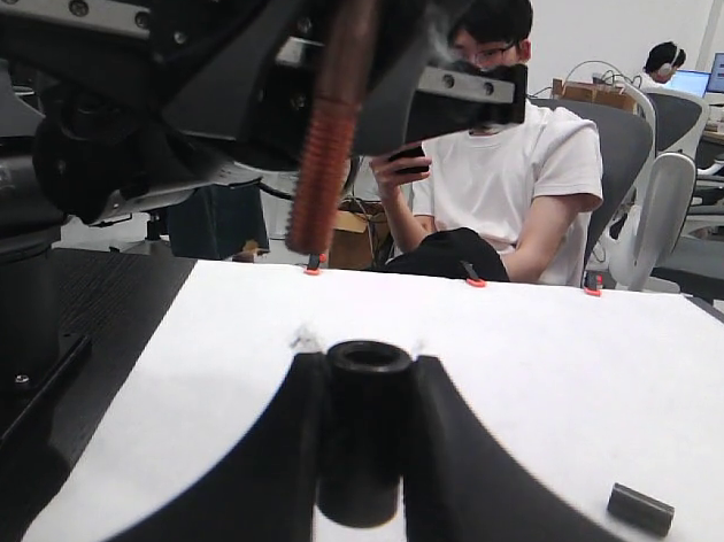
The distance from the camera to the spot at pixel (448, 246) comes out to 730 millimeters.
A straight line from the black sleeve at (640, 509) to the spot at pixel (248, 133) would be 311 millimeters long.
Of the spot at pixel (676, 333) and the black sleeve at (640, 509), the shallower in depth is the black sleeve at (640, 509).
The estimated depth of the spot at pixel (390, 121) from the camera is 146 millimeters.
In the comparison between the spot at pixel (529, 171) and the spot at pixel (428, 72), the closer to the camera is the spot at pixel (428, 72).
